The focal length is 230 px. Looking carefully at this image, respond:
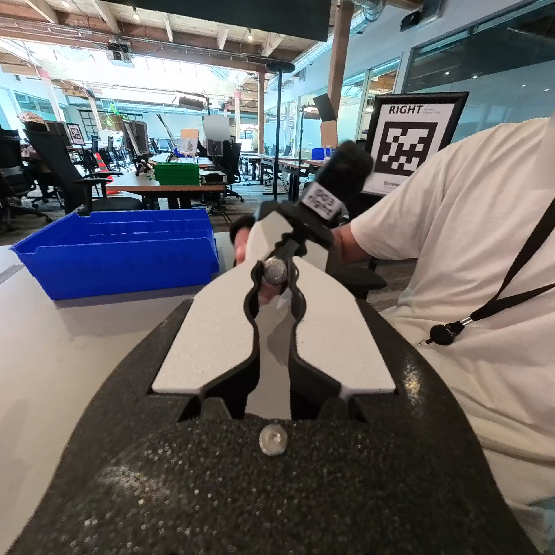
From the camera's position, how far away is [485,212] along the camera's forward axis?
341mm

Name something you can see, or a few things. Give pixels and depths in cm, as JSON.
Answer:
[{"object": "bolt", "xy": [275, 271], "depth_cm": 12.8}, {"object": "pale tabletop", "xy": [45, 345], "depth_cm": 31.5}, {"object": "blue bin", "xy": [120, 252], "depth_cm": 38.0}]

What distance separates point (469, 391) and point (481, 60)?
4.667m

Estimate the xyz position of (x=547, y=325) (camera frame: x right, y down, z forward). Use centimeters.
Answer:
(33.0, 5.9, 28.4)

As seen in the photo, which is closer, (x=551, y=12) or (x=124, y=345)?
(x=124, y=345)

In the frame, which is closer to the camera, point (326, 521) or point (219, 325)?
point (326, 521)

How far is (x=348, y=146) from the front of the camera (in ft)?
0.711

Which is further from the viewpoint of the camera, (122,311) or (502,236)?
(122,311)

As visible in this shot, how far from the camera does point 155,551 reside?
3.6cm

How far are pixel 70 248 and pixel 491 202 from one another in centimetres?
62.8

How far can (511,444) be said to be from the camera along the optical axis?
29.8cm

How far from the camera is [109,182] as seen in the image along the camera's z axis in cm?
175.3

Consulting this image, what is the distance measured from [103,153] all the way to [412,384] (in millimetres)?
6718

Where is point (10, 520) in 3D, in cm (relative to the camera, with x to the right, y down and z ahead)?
(-19.6, 17.8, 17.1)

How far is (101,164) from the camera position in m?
4.323

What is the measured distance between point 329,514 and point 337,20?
4829 millimetres

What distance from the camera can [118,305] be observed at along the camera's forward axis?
0.398 meters

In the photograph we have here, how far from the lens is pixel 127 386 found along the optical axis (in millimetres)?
63
